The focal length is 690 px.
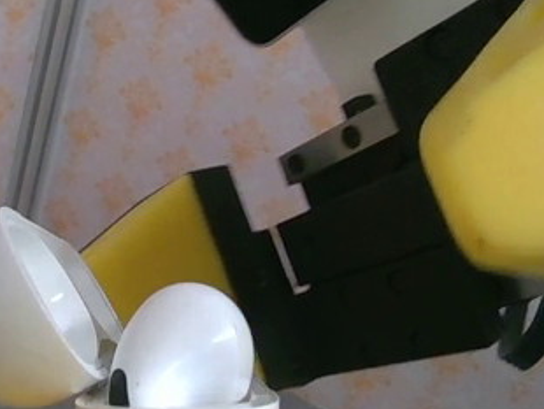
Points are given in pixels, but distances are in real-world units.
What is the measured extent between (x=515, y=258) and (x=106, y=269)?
10.2cm

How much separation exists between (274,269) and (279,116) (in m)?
0.575

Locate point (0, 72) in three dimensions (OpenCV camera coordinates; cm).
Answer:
(-31.7, -15.5, 77.8)

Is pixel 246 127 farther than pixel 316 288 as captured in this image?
Yes

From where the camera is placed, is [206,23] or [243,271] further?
[206,23]

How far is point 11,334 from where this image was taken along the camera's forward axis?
0.062 m

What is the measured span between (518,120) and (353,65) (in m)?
0.113

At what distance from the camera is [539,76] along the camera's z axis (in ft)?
0.229

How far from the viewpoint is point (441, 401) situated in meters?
0.739

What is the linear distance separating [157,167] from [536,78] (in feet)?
2.514

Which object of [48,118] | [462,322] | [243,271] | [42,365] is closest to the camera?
[42,365]

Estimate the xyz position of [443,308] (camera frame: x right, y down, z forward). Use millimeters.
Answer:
(38, 23, 161)

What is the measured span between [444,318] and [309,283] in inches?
1.53

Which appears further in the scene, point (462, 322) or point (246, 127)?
point (246, 127)

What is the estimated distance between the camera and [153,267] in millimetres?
160

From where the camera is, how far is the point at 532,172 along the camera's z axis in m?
0.069

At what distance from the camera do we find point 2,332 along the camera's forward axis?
0.062m

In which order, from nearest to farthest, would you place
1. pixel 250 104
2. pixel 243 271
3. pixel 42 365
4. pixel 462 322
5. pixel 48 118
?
1. pixel 42 365
2. pixel 462 322
3. pixel 243 271
4. pixel 250 104
5. pixel 48 118

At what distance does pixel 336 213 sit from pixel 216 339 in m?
0.111

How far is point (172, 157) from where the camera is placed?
80.8cm

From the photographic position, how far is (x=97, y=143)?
84.2 centimetres

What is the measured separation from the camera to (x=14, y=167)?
857mm

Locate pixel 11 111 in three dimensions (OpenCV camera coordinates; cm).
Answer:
(-32.0, -11.5, 81.8)
